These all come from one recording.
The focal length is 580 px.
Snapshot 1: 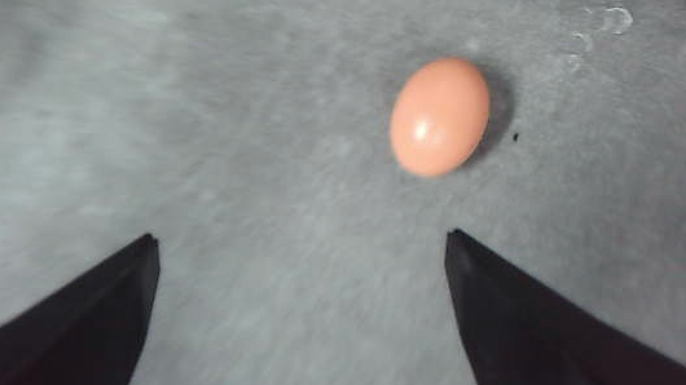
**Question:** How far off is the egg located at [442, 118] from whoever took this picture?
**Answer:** 26.4 centimeters

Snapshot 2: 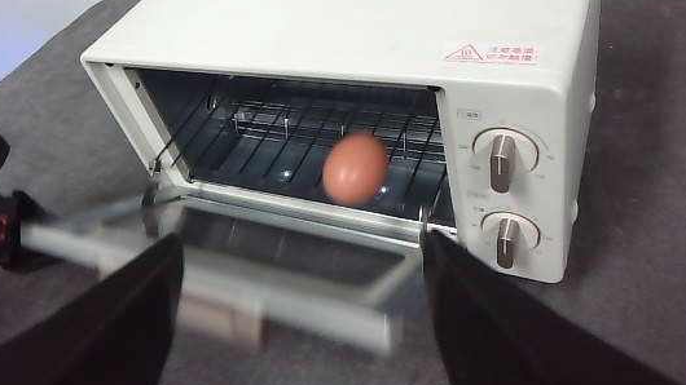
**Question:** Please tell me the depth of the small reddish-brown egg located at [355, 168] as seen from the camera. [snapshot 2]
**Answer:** 44.0 centimeters

